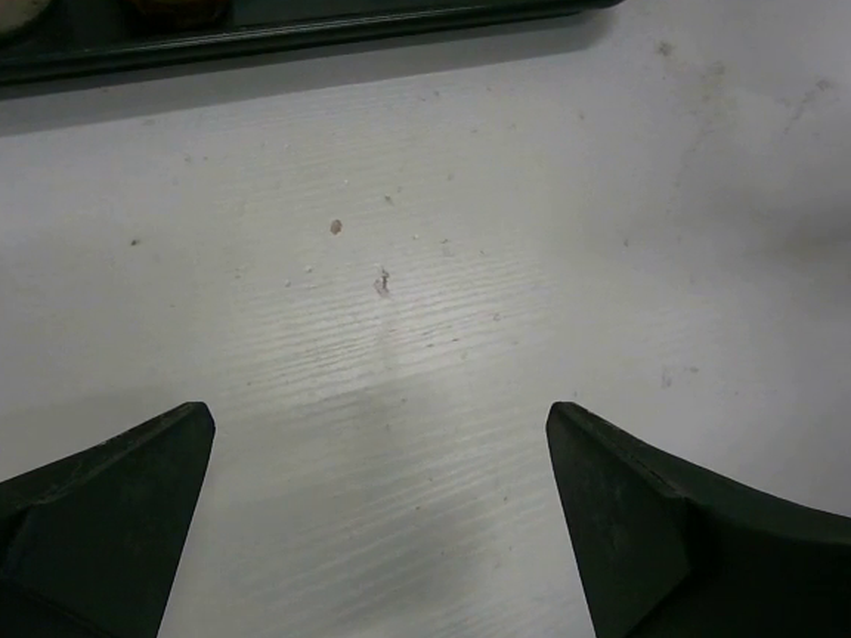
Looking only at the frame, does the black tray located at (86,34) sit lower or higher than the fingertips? higher
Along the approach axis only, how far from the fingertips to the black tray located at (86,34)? 14.6 cm
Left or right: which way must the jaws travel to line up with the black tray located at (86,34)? left
